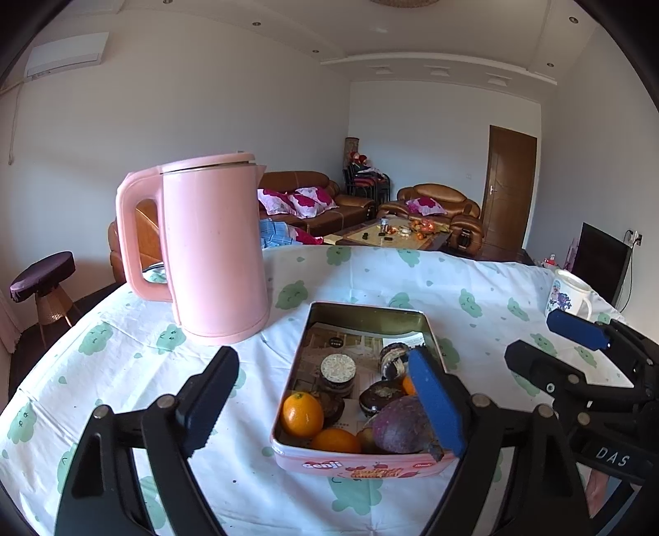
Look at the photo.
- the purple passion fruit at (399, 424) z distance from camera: 14 cm
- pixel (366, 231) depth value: 198 cm
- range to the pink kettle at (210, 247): 25 cm
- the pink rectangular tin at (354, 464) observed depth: 15 cm
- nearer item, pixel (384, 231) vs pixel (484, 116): pixel (384, 231)
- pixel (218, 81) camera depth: 187 cm
